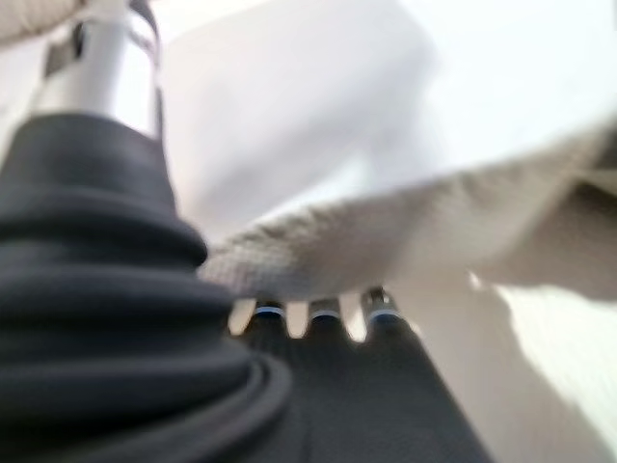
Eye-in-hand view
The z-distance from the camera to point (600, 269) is 26.6 cm.
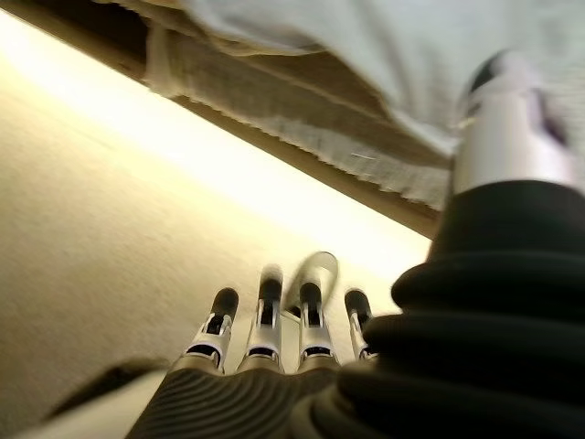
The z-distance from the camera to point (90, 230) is 38.8 cm.
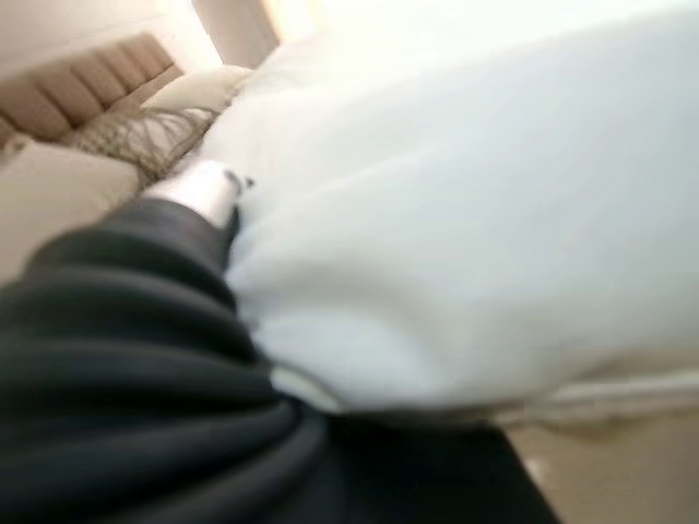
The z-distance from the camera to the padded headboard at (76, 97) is 132.6 cm.
